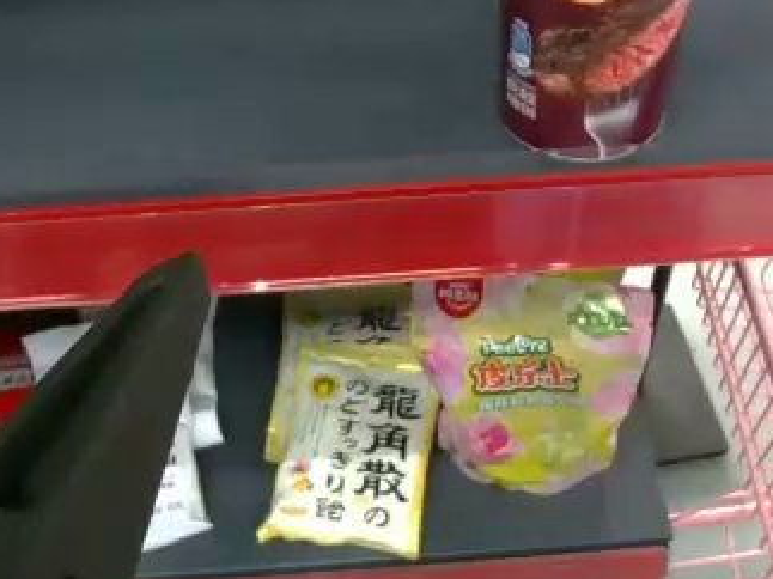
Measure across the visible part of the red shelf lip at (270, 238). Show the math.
Real size ≈ 3.8 cm
Opposite edges: (268, 195), (274, 288)
Size in the image = √((274 − 268)² + (288 − 195)²) = 93 px
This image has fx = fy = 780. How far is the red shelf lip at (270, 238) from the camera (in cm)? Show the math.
Depth = focal length × real size ÷ size in the image = 780 × 3.8 ÷ 93 = 31.9 cm
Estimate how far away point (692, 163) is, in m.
0.298
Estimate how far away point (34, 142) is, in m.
0.320
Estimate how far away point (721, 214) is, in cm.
30.9
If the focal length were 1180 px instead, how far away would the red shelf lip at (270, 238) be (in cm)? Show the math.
Depth = focal length × real size ÷ size in the image = 1180 × 3.8 ÷ 93 = 48.2 cm
